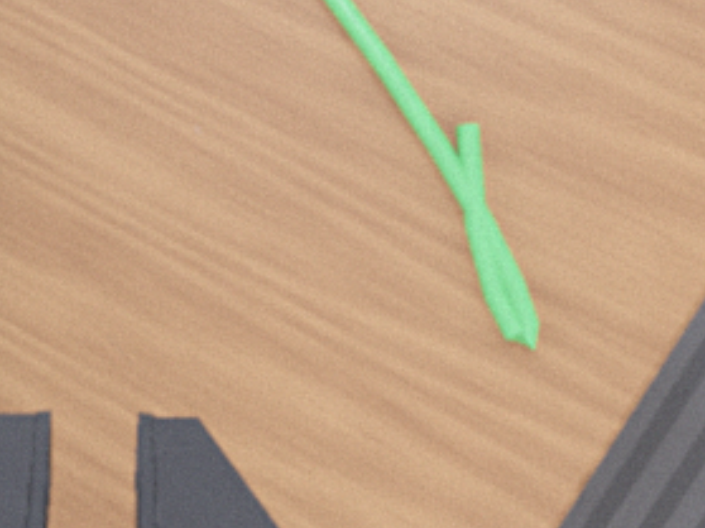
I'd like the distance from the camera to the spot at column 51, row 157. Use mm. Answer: 295mm
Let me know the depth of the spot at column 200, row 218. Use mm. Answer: 295mm
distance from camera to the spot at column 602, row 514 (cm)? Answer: 98.5cm
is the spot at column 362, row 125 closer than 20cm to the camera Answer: no
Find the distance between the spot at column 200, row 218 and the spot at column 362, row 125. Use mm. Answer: 50mm
